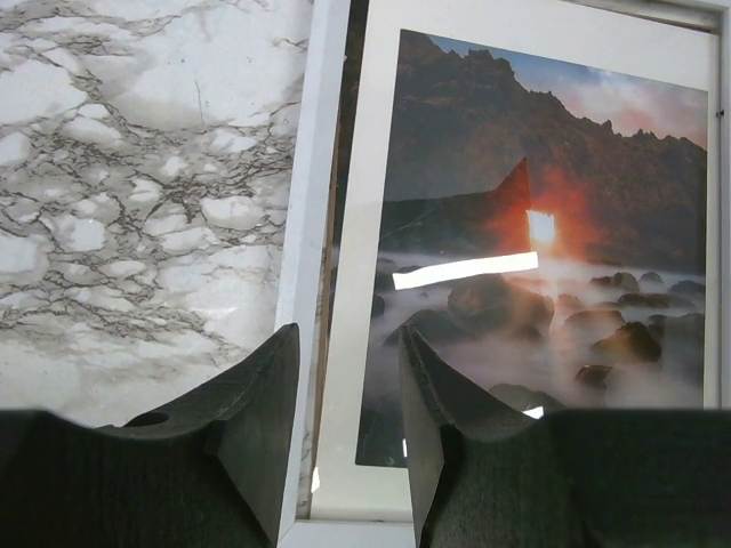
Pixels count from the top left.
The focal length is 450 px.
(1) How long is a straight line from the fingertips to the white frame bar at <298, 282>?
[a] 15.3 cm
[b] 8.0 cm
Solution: [a] 15.3 cm
